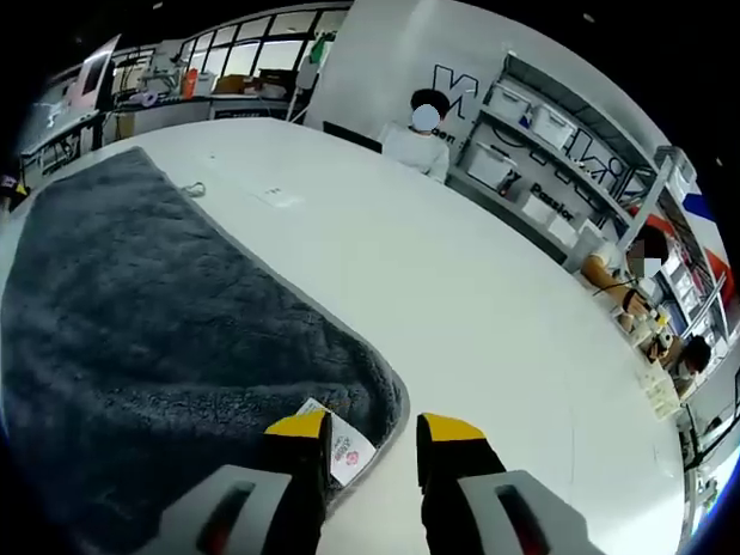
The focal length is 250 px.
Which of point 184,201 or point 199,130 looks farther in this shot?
point 199,130

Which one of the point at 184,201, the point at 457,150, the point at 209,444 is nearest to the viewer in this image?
the point at 209,444

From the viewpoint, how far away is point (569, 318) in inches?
14.84

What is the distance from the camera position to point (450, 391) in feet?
0.592

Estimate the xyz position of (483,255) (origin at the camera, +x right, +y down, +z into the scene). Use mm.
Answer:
(201, -41, 415)

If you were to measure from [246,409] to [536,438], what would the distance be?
0.788 feet

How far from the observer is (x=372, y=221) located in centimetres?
35.6

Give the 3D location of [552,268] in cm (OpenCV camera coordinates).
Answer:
(51.8, -3.4, 58.0)

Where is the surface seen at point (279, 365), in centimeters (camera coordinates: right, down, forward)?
(-5.8, 5.5, 14.6)

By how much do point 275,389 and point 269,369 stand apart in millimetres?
17

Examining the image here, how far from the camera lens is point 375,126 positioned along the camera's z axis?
210.6 centimetres

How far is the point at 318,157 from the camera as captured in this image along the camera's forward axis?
54.8 cm

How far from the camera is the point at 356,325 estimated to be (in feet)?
0.664

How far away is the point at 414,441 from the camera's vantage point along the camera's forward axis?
14.0cm

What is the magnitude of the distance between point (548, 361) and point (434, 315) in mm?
176

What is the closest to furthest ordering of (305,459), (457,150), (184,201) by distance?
(305,459)
(184,201)
(457,150)

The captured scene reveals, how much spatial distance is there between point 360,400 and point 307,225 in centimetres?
21.7

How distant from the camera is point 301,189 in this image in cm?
37.0

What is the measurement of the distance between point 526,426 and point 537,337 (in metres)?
0.152

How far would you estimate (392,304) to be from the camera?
0.781ft

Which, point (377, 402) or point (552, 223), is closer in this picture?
point (377, 402)

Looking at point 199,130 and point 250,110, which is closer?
point 199,130

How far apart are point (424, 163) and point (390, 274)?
48.36 inches
